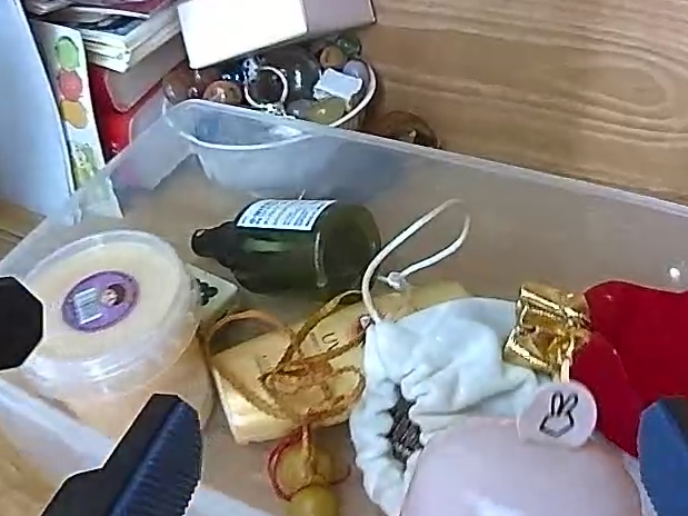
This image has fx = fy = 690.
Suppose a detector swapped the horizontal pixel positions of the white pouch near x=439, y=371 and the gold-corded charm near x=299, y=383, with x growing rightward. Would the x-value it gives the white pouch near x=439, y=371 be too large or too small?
too small

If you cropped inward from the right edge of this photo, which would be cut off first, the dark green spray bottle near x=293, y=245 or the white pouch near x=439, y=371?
the white pouch

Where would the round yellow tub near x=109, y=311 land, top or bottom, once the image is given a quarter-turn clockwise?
top

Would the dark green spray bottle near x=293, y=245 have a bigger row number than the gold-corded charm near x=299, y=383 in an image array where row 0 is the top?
no

